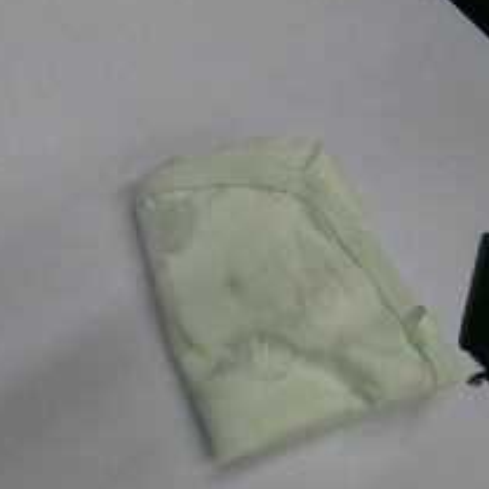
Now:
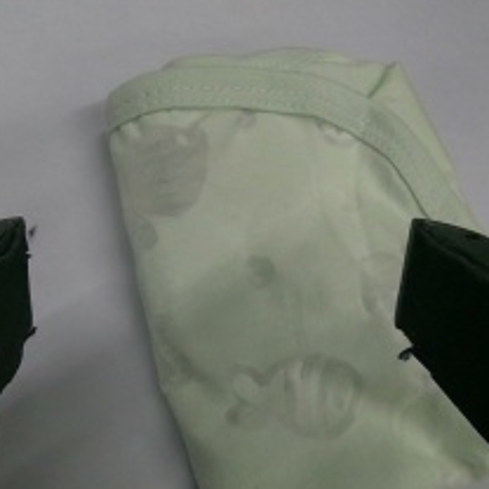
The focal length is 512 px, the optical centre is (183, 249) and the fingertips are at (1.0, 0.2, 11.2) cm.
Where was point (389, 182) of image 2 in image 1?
[317, 224]
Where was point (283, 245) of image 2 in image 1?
[246, 268]
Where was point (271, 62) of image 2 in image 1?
[237, 152]
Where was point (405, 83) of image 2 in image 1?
[328, 157]
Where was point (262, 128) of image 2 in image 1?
[231, 195]
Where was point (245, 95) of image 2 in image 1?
[218, 176]
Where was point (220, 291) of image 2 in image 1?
[207, 297]
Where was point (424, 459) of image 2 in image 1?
[336, 393]
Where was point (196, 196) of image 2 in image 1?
[190, 241]
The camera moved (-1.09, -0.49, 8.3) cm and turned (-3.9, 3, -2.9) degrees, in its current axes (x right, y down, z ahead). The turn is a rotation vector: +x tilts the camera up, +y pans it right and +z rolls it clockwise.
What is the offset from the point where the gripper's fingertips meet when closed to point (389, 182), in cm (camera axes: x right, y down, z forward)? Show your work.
Same point in image 1: (317, 224)
Lens distortion: small
Corrected for the turn = (317, 224) rotated by (3.9, -3, 2.9) degrees = (291, 196)
Parallax in x = 291 - 389 = -98 px
Pixels from centre = 291 - 183 = 108 px
Depth = (focal length × move right - pixels from centre × move ahead) / parallax = (512 × (-1.09) - 108 × 8.3) / (-98) = (-558.08 - 896.4) / (-98) = -1454.48 / (-98) = 14.8 cm
Right of the camera = (x - centre x) × depth / focal length = (389 - 183) × 14.8 / 512 = 6.0 cm
Down from the camera = (y - centre y) × depth / focal length = (182 - 249) × 14.8 / 512 = -1.9 cm
Offset = (right, down, depth) - fingertips = (6.0, -1.9, 14.8) - (1.0, 0.2, 11.2) = (5.0, -2.1, 3.6) cm
Is that point where the fingertips would close? no
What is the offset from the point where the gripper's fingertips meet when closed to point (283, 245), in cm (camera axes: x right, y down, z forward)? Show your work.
Same point in image 1: (246, 268)
Lens distortion: small
Corrected for the turn = (246, 268) rotated by (3.9, -3, 2.9) degrees = (219, 236)
Parallax in x = 219 - 283 = -64 px
Pixels from centre = 219 - 183 = 36 px
Depth = (focal length × move right - pixels from centre × move ahead) / parallax = (512 × (-1.09) - 36 × 8.3) / (-64) = (-558.08 - 298.8) / (-64) = -856.88 / (-64) = 13.4 cm
Right of the camera = (x - centre x) × depth / focal length = (283 - 183) × 13.4 / 512 = 2.6 cm
Down from the camera = (y - centre y) × depth / focal length = (245 - 249) × 13.4 / 512 = -0.1 cm
Offset = (right, down, depth) - fingertips = (2.6, -0.1, 13.4) - (1.0, 0.2, 11.2) = (1.6, -0.3, 2.2) cm
Is that point where the fingertips would close? no
